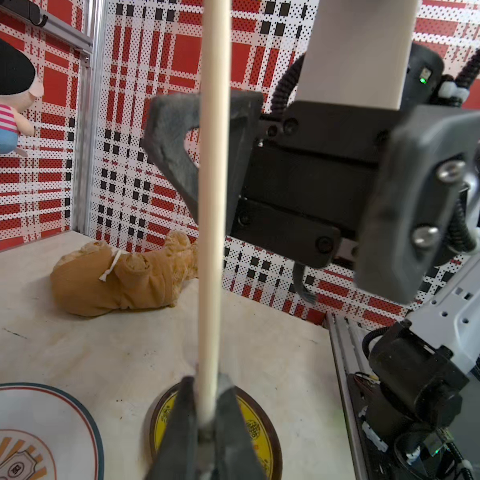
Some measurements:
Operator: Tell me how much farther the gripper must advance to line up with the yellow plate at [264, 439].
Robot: For the fingertips to be even with the yellow plate at [264, 439], the arm must advance 12.5 cm.
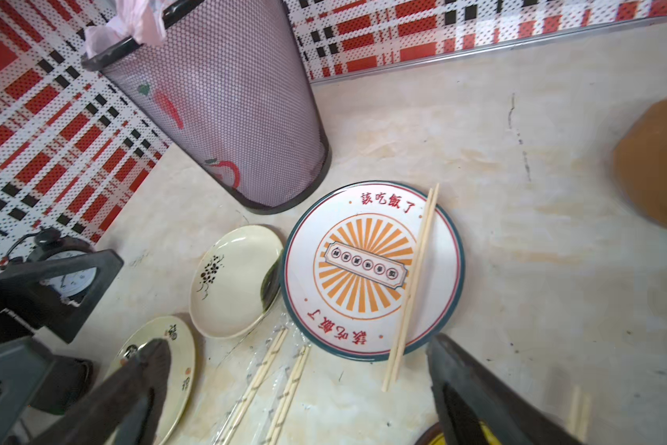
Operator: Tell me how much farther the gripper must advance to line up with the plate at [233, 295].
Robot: For the fingertips to be even with the plate at [233, 295], the arm must advance 21.6 cm.
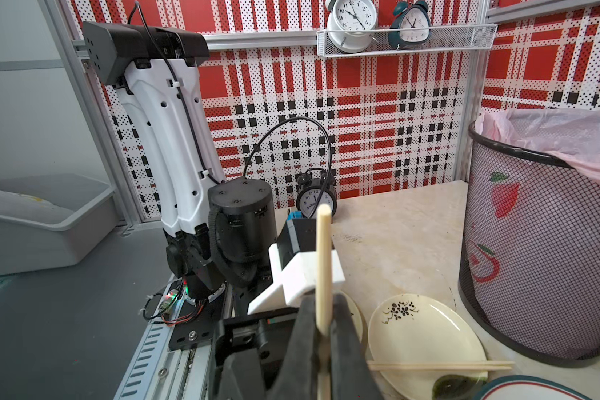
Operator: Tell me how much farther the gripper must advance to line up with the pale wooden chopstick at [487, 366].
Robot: For the fingertips to be even with the pale wooden chopstick at [487, 366], the arm must advance 11.7 cm.
